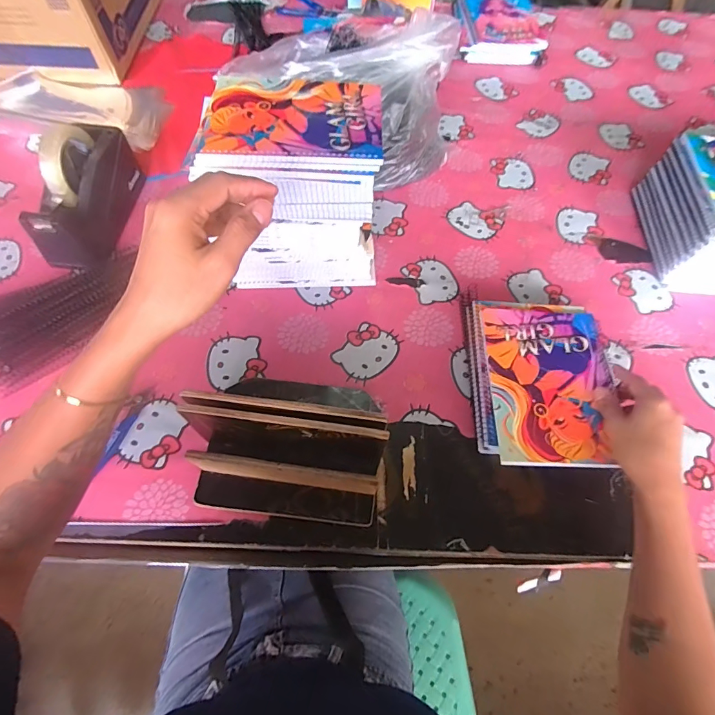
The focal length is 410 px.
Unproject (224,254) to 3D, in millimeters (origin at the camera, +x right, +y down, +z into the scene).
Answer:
(-92, -71, 281)

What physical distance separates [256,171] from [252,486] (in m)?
0.343

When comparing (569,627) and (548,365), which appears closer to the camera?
(548,365)

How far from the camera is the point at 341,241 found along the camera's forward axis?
52.0 cm

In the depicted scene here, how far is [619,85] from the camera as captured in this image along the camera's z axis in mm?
877

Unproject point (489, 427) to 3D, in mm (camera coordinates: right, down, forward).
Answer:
(151, 80, 463)

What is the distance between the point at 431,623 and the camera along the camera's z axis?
64.4 centimetres

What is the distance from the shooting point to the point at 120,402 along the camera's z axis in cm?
31.1

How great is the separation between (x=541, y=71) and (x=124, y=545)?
3.756ft

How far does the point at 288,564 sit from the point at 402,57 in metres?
0.679

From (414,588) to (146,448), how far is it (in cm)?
47.4

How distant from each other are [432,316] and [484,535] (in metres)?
0.287

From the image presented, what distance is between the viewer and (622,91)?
867 millimetres

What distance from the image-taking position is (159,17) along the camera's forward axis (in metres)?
0.946

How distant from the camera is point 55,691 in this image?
1.078 m

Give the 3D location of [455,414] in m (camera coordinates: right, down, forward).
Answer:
(0.123, 0.072, 0.508)

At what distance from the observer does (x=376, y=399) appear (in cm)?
51.1

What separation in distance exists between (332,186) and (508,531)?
1.417ft

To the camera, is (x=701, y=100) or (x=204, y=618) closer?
(x=204, y=618)

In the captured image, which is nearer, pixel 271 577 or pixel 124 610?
pixel 271 577

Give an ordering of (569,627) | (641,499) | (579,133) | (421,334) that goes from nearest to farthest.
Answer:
(641,499), (421,334), (579,133), (569,627)

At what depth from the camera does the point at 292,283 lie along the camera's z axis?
1.929ft

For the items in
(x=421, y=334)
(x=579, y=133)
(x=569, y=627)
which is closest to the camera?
(x=421, y=334)
